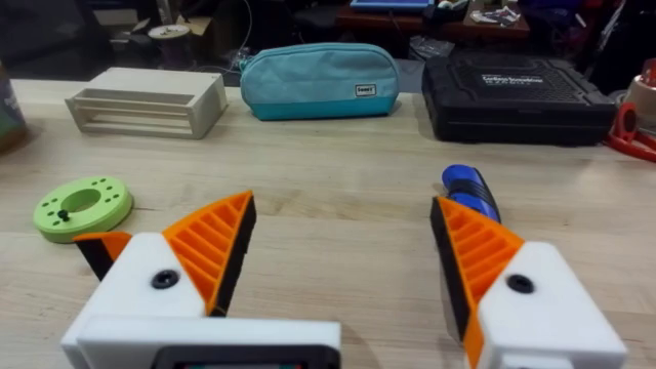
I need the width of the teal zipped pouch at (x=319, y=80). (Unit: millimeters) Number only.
108
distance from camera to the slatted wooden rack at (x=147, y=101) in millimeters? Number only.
528
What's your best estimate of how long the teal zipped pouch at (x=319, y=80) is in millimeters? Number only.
239
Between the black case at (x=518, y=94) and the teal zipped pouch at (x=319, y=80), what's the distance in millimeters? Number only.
276
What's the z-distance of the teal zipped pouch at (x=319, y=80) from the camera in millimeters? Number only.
551
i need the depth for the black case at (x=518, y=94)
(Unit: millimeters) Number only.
508
